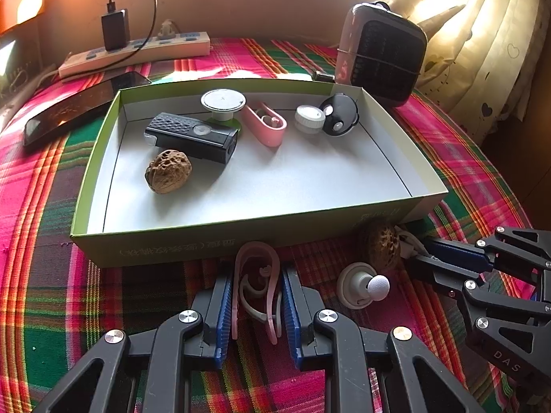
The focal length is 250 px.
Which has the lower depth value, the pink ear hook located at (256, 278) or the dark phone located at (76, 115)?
The pink ear hook
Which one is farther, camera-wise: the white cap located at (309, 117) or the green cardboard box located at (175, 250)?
The white cap
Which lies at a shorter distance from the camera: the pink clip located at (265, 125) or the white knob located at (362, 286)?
The white knob
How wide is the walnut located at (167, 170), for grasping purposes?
~3 cm
